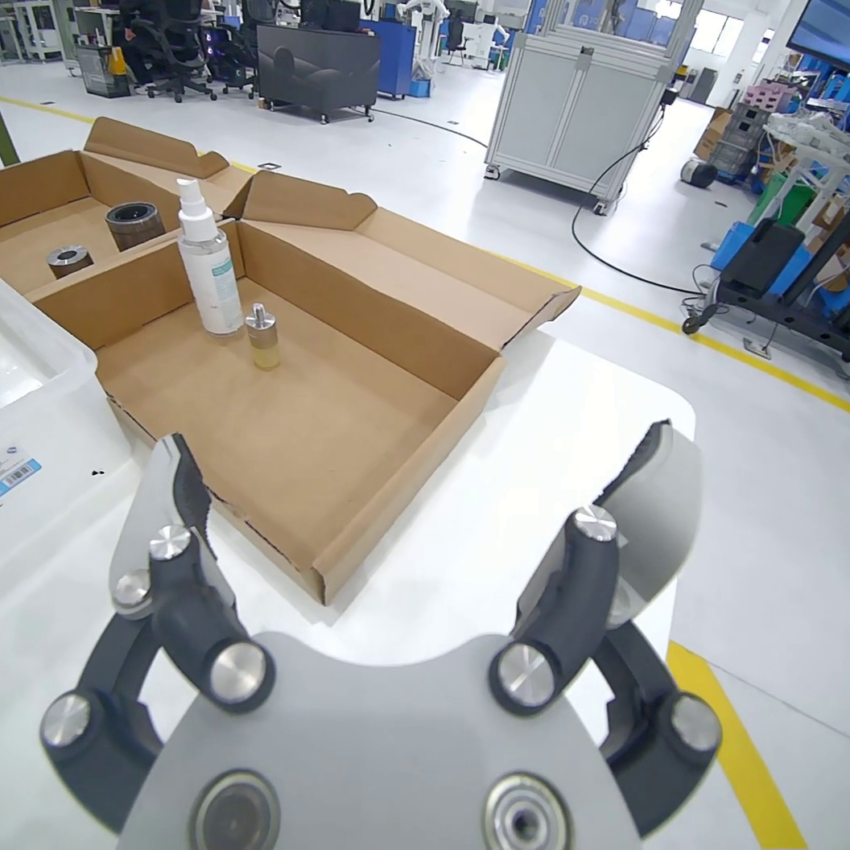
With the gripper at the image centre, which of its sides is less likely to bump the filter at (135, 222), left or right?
right
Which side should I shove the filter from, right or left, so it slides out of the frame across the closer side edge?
right
